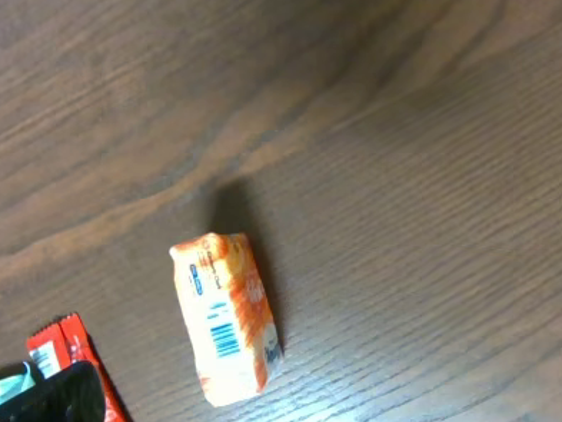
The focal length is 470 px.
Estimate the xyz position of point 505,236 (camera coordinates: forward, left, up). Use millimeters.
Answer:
(235, -119, -14)

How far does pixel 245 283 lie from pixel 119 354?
3.96 inches

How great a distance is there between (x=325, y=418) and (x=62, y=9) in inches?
10.99

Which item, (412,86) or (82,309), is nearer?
(412,86)

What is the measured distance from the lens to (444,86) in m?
0.24

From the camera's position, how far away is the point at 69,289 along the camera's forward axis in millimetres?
278

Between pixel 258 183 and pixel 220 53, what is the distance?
3.03 inches

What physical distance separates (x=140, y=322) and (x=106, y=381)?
39 millimetres

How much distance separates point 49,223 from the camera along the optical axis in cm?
28.2

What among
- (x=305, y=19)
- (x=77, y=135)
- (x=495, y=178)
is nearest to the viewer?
(x=495, y=178)

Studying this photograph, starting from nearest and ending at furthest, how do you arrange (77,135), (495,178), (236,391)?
(236,391), (495,178), (77,135)

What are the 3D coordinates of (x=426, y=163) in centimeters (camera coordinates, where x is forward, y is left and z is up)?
(24.4, -7.9, 2.5)

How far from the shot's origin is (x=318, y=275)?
9.91 inches

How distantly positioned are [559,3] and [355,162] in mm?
138

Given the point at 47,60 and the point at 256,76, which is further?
the point at 47,60

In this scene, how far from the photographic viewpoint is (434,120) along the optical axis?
0.803ft

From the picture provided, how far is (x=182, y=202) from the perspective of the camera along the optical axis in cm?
26.8

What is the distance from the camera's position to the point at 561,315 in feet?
0.75

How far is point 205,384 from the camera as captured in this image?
207mm

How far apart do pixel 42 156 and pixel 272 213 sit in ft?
0.46

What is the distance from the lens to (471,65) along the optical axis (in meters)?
0.24

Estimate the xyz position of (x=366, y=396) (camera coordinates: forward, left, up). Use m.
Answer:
(0.244, -0.046, -0.100)

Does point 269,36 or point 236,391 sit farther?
point 269,36
